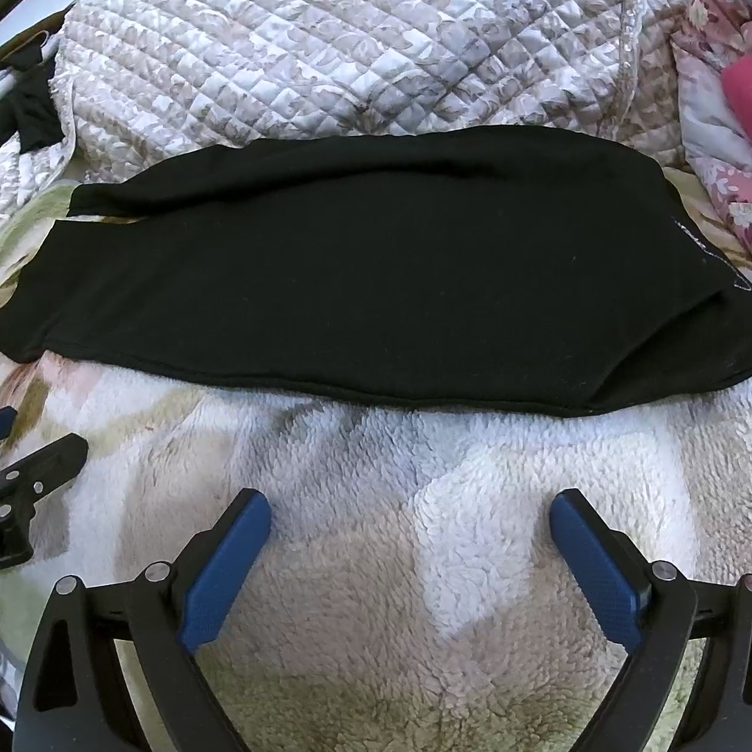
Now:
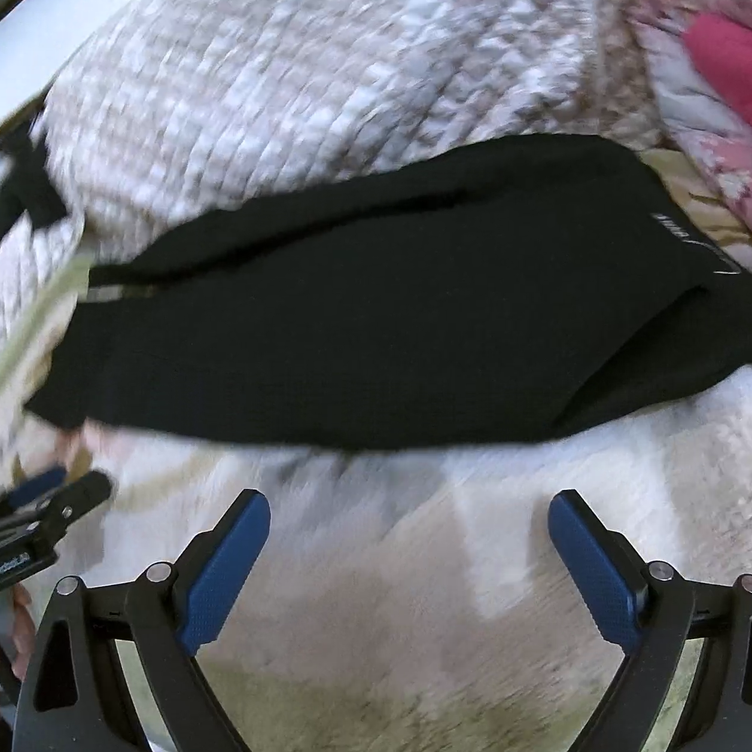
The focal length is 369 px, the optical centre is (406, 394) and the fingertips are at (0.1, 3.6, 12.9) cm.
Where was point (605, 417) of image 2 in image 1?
[630, 402]
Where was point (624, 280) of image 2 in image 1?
[651, 273]
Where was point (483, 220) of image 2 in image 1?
[506, 193]
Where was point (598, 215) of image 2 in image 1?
[624, 211]
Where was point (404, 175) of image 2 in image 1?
[422, 141]
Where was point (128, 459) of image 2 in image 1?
[91, 393]
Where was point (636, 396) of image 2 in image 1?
[657, 387]
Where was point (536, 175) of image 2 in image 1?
[562, 163]
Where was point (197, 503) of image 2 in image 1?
[169, 450]
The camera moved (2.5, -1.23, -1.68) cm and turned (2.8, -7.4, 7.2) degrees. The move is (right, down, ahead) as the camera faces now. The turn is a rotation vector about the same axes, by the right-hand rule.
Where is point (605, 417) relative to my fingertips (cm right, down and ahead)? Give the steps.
Match in image 1: (630, 402)
Lens distortion: too large to triangulate
Depth by eye ≈ 11.8 cm
Right of the camera ≈ 7.1 cm
Down from the camera ≈ 0.9 cm
From the fingertips = (right, down, depth) - fingertips = (7.1, 0.9, 11.8) - (0.1, 3.6, 12.9) = (7.0, -2.7, -1.1) cm
If I closed now, would that point be between the fingertips? no
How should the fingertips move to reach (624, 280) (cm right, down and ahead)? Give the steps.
Match in image 1: (651, 273)
Lens distortion: too large to triangulate
Depth by eye ≈ 14.8 cm
Right of the camera ≈ 10.4 cm
Down from the camera ≈ -5.5 cm
From the fingertips = (right, down, depth) - fingertips = (10.4, -5.5, 14.8) - (0.1, 3.6, 12.9) = (10.3, -9.1, 1.9) cm
If I closed now, would that point be between the fingertips? no
